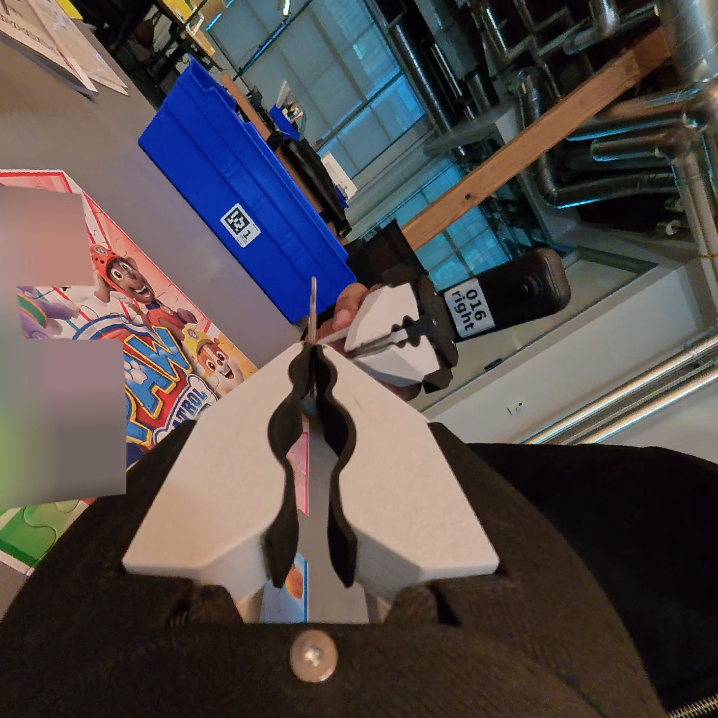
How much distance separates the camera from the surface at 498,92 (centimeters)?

442.9

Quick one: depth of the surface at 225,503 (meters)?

0.071

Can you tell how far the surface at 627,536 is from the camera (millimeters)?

333

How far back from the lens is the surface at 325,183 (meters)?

1.682

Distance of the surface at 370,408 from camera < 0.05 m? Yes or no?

no

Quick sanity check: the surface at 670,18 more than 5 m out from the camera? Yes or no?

no

